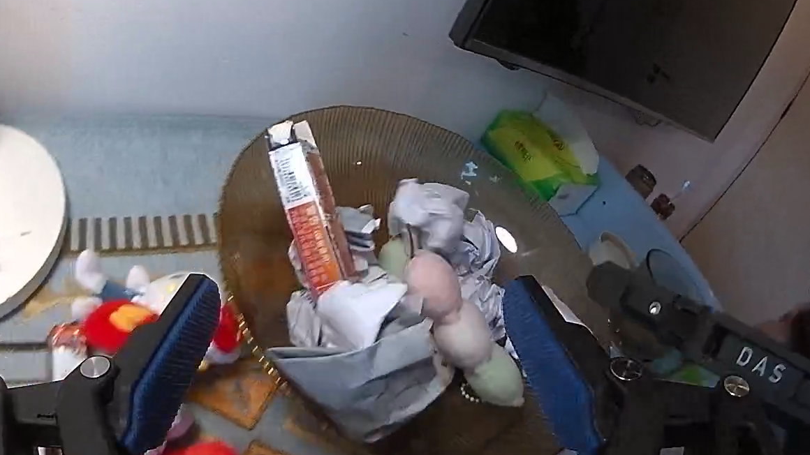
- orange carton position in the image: column 309, row 215
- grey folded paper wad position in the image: column 362, row 369
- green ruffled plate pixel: not in this picture
